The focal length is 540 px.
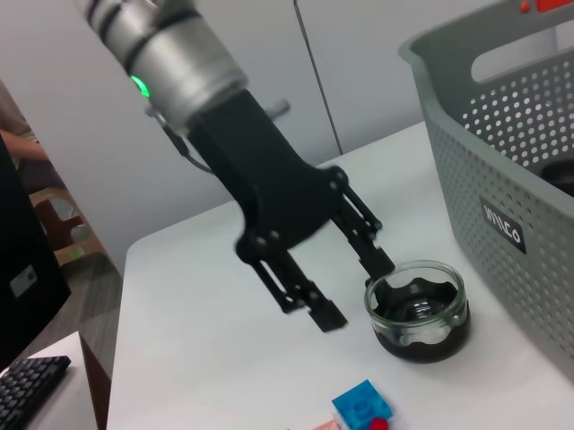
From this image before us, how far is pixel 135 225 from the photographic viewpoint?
0.842m

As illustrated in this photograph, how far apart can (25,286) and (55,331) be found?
52.45 inches

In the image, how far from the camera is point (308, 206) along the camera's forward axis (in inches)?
13.58

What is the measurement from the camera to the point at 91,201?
2.674 feet

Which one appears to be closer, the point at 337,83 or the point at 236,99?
the point at 236,99

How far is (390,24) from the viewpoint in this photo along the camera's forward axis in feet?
2.468

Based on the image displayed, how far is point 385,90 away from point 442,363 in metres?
0.489

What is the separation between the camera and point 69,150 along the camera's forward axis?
30.50 inches

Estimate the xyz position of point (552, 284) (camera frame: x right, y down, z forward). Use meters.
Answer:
(0.151, 0.039, 0.319)

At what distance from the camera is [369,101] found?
2.625 ft

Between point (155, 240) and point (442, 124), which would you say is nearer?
point (442, 124)

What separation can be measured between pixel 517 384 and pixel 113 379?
36.2 cm

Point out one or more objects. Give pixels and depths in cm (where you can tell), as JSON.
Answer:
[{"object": "storage bin", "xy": [501, 179], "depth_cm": 32.9}, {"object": "blue block", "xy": [361, 403], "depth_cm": 38.8}, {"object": "glass teacup", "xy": [418, 310]}]

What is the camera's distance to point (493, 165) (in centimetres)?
31.9

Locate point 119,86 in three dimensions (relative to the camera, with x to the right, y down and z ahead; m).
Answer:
(-0.234, -0.179, 0.741)

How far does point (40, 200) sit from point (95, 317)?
750 millimetres

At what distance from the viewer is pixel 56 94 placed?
29.00 inches

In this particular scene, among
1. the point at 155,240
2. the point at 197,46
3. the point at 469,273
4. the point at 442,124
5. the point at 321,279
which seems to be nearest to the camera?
the point at 197,46
